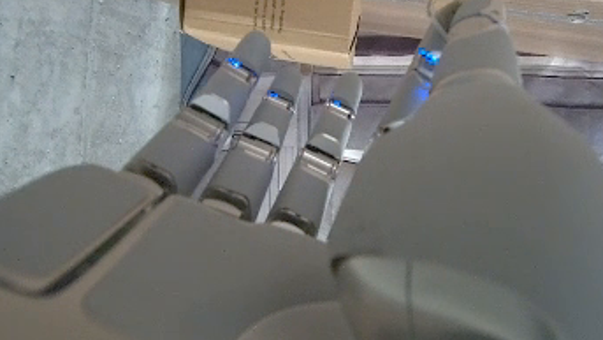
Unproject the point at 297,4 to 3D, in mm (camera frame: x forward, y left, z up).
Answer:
(332, 2, 133)

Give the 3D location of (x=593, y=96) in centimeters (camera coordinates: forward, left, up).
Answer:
(63.7, -53.0, 12.3)

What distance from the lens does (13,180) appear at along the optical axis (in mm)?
539

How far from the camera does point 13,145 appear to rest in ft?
1.73

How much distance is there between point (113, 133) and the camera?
27.51 inches

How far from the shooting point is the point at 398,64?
28.11 inches

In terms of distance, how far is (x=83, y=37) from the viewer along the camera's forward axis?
1.948ft

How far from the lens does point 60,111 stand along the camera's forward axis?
586 mm

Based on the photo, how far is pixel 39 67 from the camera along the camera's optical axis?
1.765 feet

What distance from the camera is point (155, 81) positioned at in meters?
0.78

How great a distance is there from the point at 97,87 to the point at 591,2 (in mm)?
667

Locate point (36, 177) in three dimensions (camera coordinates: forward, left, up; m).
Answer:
(0.570, 0.344, -0.005)

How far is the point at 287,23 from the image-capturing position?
0.33 m
